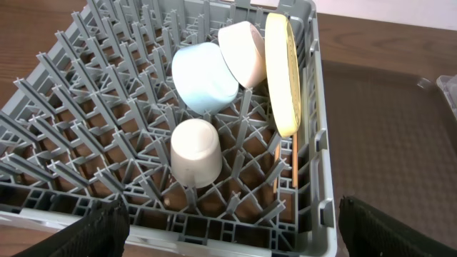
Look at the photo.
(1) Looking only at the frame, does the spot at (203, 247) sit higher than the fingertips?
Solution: No.
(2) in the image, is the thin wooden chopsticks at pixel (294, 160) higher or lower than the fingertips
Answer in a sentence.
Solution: The thin wooden chopsticks at pixel (294, 160) is higher in the image.
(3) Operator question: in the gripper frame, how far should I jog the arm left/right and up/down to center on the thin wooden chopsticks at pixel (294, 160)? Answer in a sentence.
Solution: It's 10.4 cm right and 13.8 cm down in the gripper's frame.
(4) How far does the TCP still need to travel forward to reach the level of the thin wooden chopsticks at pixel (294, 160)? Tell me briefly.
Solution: I'd say 24.3 cm.
